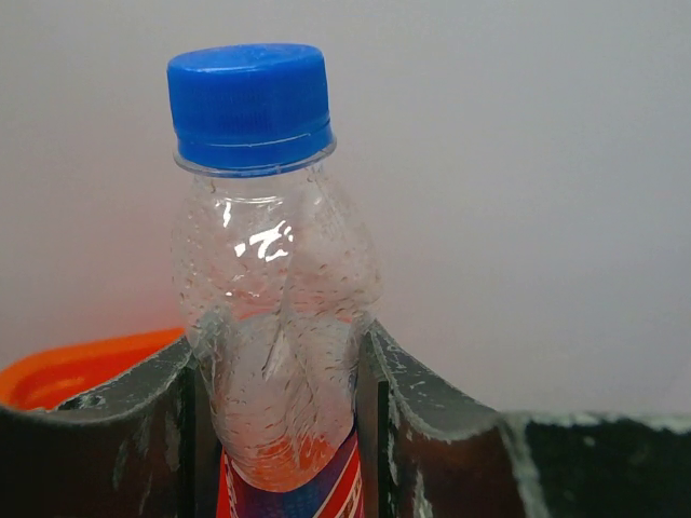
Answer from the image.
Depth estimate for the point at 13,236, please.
About 14.2 inches
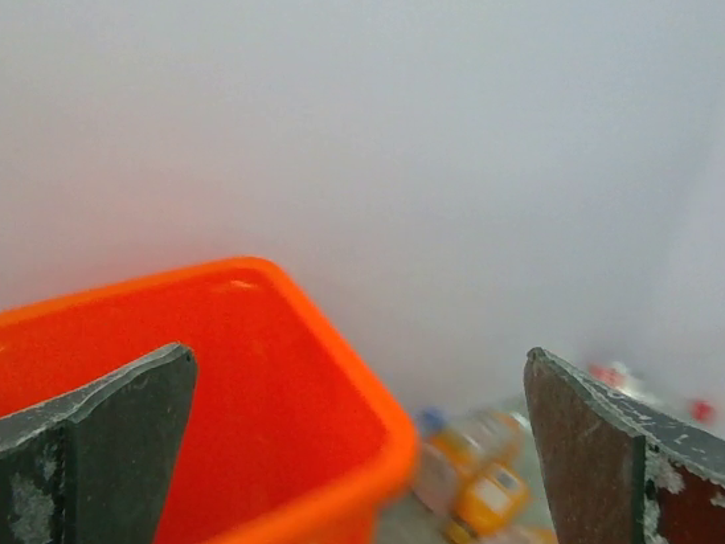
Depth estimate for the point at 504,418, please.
About 29.9 inches
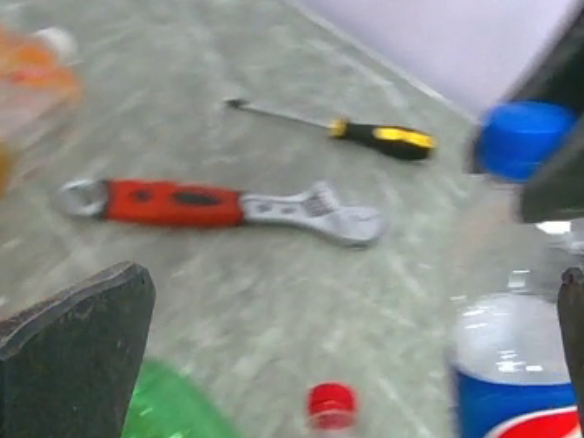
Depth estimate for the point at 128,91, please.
About 24.3 inches
